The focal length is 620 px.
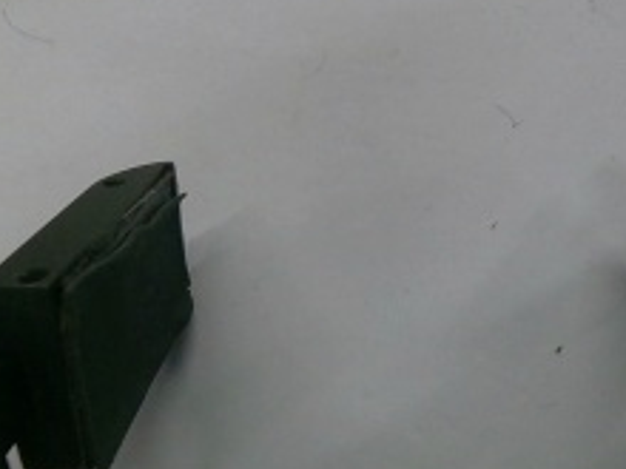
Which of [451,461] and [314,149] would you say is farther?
[314,149]

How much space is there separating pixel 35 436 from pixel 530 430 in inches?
2.69

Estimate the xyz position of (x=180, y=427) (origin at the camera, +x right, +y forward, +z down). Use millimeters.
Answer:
(-20, 100, 30)

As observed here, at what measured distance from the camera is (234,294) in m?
0.108

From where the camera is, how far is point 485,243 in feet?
0.352

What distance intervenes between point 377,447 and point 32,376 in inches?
2.01

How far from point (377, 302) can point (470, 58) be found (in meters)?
0.056

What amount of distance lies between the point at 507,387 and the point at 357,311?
27mm

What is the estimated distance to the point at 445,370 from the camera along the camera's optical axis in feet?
0.325

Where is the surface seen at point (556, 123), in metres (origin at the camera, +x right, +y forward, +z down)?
(0.048, 0.116, -0.022)

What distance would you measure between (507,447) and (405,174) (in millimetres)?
50

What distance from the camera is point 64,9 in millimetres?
138

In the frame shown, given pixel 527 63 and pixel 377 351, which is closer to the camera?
pixel 377 351

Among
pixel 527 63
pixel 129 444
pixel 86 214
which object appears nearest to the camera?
pixel 86 214

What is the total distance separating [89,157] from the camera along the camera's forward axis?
4.79 inches

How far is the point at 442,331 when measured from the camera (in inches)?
4.01

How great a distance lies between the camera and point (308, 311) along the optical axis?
10.5 cm

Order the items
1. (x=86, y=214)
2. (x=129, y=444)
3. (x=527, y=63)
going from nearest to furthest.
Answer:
(x=86, y=214) → (x=129, y=444) → (x=527, y=63)

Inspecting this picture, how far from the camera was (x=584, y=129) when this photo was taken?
0.115 metres

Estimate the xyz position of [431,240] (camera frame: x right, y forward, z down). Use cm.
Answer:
(2.1, 10.8, 0.1)

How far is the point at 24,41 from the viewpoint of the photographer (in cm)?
13.5

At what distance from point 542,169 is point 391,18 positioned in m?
0.047
